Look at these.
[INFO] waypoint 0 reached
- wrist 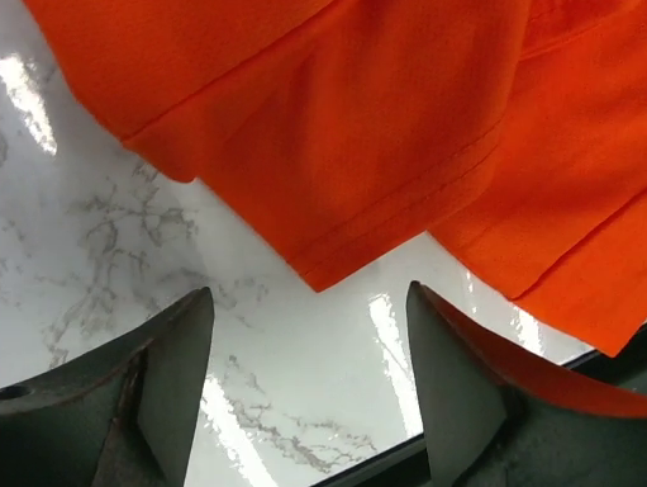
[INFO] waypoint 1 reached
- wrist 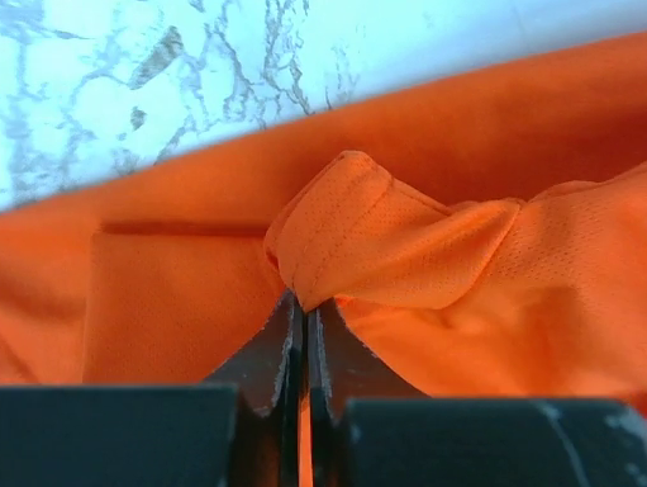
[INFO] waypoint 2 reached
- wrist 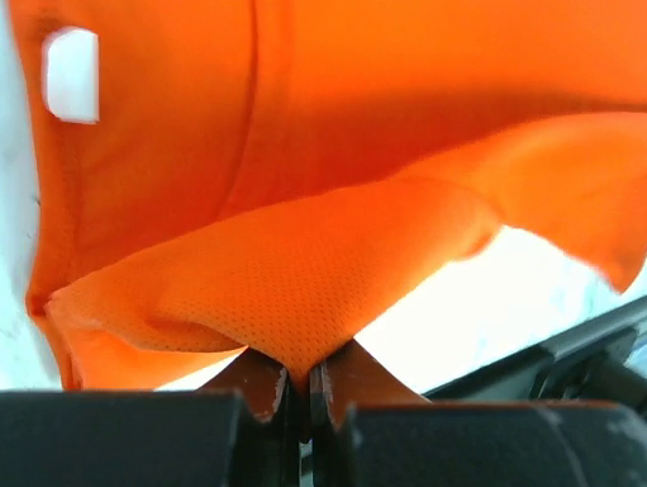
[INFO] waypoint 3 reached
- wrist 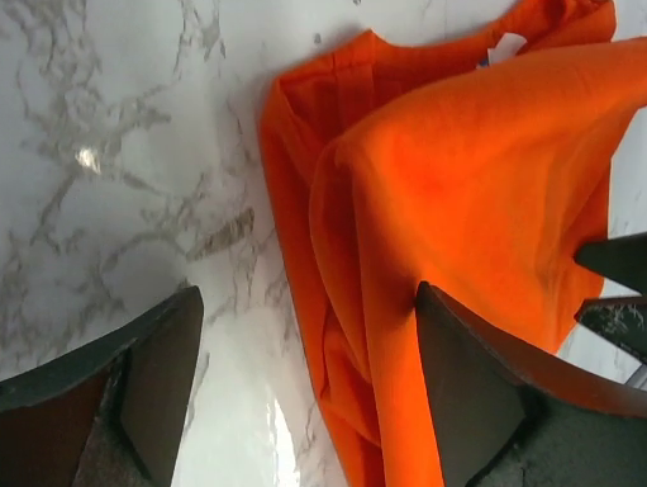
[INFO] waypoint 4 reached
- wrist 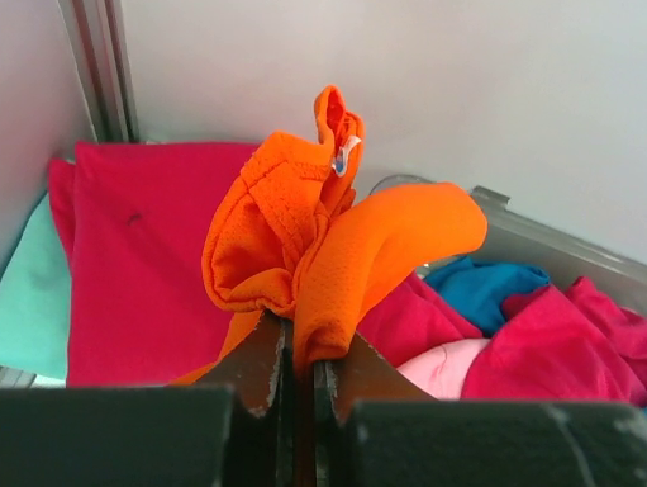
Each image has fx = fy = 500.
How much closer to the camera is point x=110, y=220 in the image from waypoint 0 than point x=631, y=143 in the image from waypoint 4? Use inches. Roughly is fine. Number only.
9
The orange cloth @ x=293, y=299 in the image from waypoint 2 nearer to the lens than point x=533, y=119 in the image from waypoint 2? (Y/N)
Y.
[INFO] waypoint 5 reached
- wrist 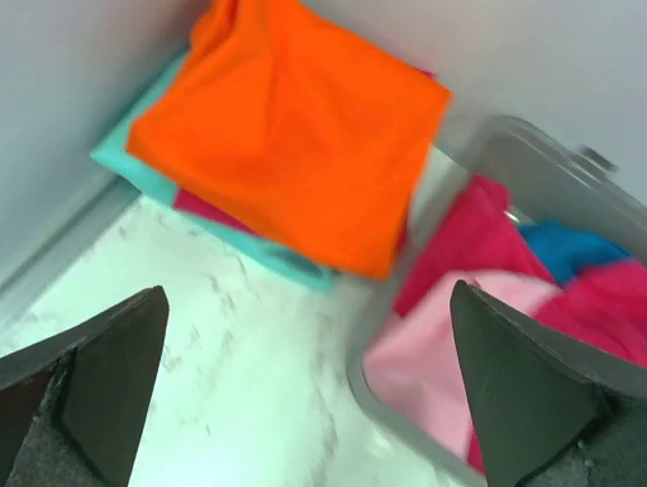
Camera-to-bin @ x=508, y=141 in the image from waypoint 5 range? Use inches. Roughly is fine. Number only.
18
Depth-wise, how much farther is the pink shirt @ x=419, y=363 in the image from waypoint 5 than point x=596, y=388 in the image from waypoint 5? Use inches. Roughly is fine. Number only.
11
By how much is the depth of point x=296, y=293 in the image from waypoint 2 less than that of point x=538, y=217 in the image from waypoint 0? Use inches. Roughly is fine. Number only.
2
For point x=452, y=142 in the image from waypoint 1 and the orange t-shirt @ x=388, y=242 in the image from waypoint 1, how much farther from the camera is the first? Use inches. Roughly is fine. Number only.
1
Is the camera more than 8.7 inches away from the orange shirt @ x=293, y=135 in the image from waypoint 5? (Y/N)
Y.
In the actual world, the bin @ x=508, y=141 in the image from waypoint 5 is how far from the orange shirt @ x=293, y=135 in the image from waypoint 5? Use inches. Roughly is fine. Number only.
8
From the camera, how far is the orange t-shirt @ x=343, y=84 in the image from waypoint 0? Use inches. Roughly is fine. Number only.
5
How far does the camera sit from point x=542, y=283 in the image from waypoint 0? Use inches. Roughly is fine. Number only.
7
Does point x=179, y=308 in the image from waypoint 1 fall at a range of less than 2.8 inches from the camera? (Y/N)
N.
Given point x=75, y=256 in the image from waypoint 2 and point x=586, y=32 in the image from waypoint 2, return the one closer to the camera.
point x=75, y=256 in the image from waypoint 2
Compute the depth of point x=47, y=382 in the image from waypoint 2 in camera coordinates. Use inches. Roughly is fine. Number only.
7
